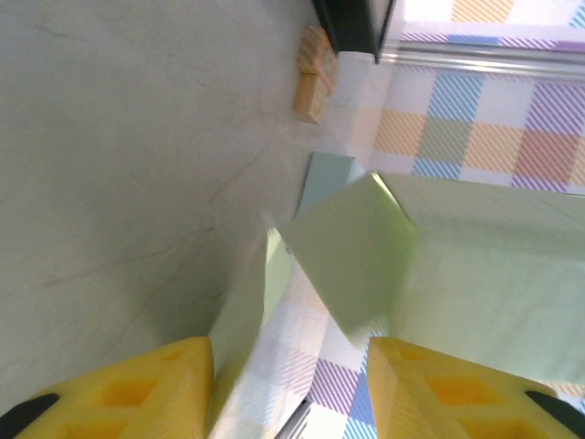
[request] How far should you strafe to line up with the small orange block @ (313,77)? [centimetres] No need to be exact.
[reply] About 2 centimetres right, I think.
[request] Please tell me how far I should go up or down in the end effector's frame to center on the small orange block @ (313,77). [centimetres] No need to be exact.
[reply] Shift 5 centimetres up.
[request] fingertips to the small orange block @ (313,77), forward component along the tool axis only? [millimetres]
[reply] About 229 millimetres.
